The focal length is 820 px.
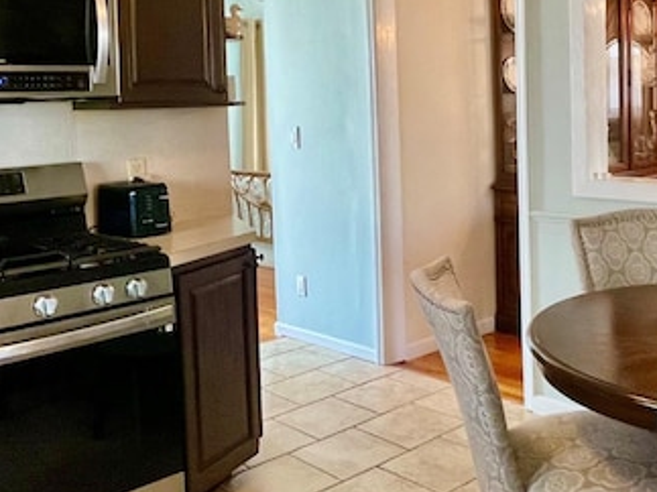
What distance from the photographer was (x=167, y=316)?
105 inches

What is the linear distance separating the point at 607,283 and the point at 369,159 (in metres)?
1.66

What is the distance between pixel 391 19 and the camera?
4129 mm

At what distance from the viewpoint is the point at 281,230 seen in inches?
193

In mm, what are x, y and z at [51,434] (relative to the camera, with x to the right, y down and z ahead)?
(-784, 528, 2469)

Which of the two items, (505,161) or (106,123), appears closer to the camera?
(106,123)

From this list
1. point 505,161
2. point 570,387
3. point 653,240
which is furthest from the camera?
point 505,161

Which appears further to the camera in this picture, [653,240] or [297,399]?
[297,399]

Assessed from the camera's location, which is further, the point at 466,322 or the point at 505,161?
the point at 505,161

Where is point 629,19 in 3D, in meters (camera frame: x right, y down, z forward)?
(1.85, -1.39, 4.78)

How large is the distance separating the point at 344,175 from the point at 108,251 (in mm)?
2007

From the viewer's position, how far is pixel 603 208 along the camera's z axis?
10.5 ft

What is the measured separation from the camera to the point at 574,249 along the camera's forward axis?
10.00 ft

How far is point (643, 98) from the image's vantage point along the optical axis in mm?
4952

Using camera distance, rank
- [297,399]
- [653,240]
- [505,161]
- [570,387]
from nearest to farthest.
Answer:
[570,387], [653,240], [297,399], [505,161]

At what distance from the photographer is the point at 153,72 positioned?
2.99 m

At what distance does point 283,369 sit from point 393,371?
0.58m

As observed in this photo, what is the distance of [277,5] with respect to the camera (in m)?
4.66

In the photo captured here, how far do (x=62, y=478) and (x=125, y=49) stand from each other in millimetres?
1417

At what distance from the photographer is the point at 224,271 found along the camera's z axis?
9.50ft

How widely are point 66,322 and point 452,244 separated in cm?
264

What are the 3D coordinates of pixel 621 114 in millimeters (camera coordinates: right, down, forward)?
(1761, -786, 4747)

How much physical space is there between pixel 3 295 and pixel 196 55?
48.7 inches
